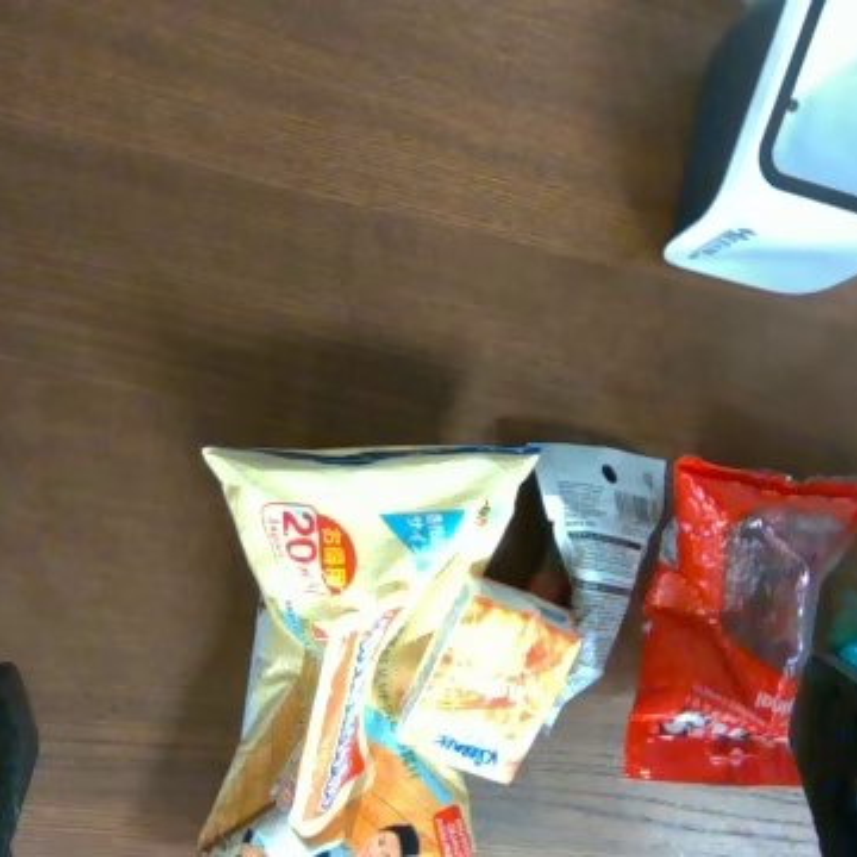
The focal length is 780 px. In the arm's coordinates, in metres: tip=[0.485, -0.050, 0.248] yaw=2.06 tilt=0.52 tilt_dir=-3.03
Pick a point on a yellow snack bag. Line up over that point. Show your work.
Yellow snack bag: at (489, 689)
Going straight down, the gripper lands at: (306, 537)
Error right in the image ≈ 0.075 m
Error up in the image ≈ -0.065 m
Image right, in the arm's axes = (cos(yaw), sin(yaw)) = (cos(2.06), sin(2.06)) = (-0.470, 0.883)
Image up, in the arm's axes = (-sin(yaw), cos(yaw)) = (-0.883, -0.470)
Move = error right × image right + error up × image up = 0.075 × (-0.470, 0.883) + (-0.065) × (-0.883, -0.470) = (0.022, 0.097) m
Target = tip + move = (0.485, -0.050) + (0.022, 0.097) = (0.507, 0.047) m
Length of the move = √(0.022² + 0.097²) = 0.099 m
Already lined up (within 0.02 m)? 0.099 ≥ 0.02, so no
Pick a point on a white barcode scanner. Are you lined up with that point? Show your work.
White barcode scanner: at (832, 84)
Going straight down, the gripper lands at: (306, 537)
Error right in the image ≈ 0.211 m
Error up in the image ≈ 0.183 m
Image right, in the arm's axes = (cos(yaw), sin(yaw)) = (cos(2.06), sin(2.06)) = (-0.470, 0.883)
Image up, in the arm's axes = (-sin(yaw), cos(yaw)) = (-0.883, -0.470)
Move = error right × image right + error up × image up = 0.211 × (-0.470, 0.883) + 0.183 × (-0.883, -0.470) = (-0.261, 0.100) m
Target = tip + move = (0.485, -0.050) + (-0.261, 0.100) = (0.224, 0.050) m
Length of the move = √((-0.261)² + 0.100²) = 0.280 m
Lined up (within 0.02 m)? 0.280 ≥ 0.02, so no
